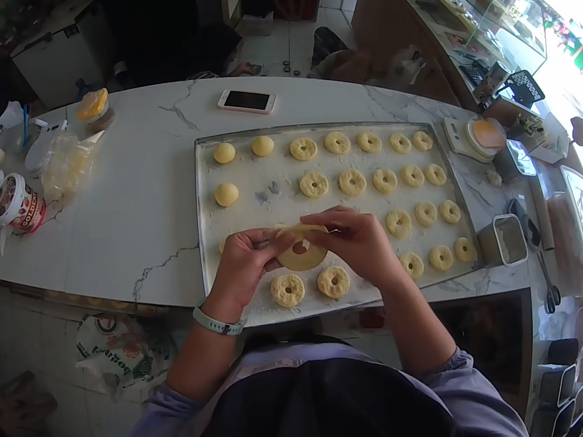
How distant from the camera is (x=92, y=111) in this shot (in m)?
0.51

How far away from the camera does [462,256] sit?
52.6 centimetres

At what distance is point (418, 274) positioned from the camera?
50.6 centimetres

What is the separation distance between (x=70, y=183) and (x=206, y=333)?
51.6cm

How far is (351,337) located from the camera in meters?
1.23

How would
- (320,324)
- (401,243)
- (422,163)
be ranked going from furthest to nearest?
(320,324) → (422,163) → (401,243)

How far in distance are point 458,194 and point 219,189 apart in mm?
564

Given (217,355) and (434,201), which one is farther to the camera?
(434,201)

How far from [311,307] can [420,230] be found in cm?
29.2

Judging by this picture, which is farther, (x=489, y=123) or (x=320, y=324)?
(x=320, y=324)

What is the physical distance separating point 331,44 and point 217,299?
73.31 inches

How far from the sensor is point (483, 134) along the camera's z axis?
2.098ft

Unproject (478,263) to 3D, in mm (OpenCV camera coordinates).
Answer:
(445, 98, 525)

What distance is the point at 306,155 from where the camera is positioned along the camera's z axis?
58.1 centimetres

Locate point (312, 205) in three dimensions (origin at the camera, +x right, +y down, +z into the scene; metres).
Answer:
(0.043, -0.026, 0.546)

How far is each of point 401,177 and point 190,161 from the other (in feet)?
1.57

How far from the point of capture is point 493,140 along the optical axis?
0.64 m

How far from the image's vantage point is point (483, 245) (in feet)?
1.75

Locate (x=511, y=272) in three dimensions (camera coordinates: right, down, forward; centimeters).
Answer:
(58.7, 12.8, 53.1)

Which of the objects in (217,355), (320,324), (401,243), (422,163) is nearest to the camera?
(217,355)

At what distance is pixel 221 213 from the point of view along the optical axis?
53.1 centimetres

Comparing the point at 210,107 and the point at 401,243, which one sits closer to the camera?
the point at 401,243

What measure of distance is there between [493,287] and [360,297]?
0.38 m
